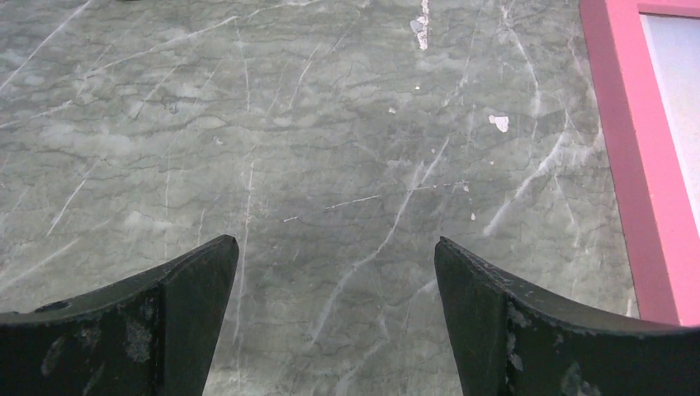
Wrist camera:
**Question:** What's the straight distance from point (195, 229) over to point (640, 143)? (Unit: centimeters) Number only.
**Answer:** 23.3

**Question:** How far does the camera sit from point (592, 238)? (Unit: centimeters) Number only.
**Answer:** 18.6

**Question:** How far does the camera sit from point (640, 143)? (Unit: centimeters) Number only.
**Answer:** 18.4

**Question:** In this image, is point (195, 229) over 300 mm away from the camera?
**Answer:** nope

